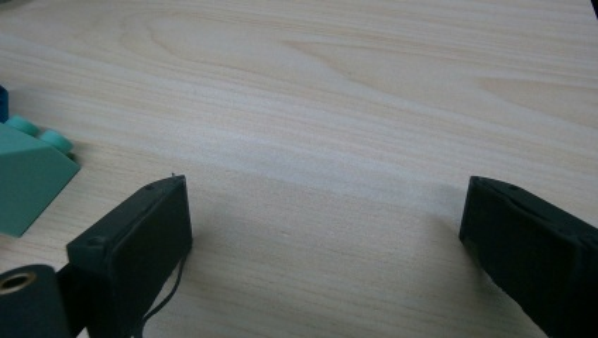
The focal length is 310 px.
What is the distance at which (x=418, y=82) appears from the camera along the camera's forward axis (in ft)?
0.430

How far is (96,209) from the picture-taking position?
104mm

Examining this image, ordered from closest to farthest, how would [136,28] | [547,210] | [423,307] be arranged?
[547,210]
[423,307]
[136,28]

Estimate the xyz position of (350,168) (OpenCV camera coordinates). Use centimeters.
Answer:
(1.9, -0.1, 11.2)

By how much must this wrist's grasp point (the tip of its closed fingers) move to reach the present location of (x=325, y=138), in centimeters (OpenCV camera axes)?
(0.2, -2.0, 0.5)

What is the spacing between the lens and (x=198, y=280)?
0.305 ft

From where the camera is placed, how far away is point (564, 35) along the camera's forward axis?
14.5cm

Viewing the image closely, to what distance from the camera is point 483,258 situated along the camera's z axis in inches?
3.38

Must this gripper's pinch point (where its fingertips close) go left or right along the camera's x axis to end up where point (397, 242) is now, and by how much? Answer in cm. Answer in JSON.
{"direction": "right", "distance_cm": 2.3}

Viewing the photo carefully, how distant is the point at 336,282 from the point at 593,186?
0.099 meters

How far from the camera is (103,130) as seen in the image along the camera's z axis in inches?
4.71

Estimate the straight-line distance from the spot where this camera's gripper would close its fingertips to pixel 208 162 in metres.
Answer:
0.043

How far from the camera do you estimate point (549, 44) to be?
14.2 cm

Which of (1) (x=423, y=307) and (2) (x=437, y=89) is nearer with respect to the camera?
(1) (x=423, y=307)

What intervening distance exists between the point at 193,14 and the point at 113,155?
0.084 meters

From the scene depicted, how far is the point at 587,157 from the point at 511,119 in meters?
0.029

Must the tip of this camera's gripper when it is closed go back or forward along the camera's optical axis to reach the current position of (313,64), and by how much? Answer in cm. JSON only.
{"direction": "forward", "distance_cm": 2.4}

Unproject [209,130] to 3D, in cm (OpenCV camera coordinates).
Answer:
(-3.4, -1.6, 11.9)

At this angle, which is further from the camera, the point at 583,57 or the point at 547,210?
the point at 583,57

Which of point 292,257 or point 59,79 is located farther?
point 59,79

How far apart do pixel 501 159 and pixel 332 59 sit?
8.0cm

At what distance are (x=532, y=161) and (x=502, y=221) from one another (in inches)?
2.31

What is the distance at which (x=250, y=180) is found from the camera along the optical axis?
0.358ft

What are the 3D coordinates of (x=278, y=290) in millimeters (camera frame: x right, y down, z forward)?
(-6, 36, 92)

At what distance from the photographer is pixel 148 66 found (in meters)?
0.136

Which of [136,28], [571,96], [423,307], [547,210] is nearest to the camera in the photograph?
[547,210]

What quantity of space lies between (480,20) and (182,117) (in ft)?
0.489
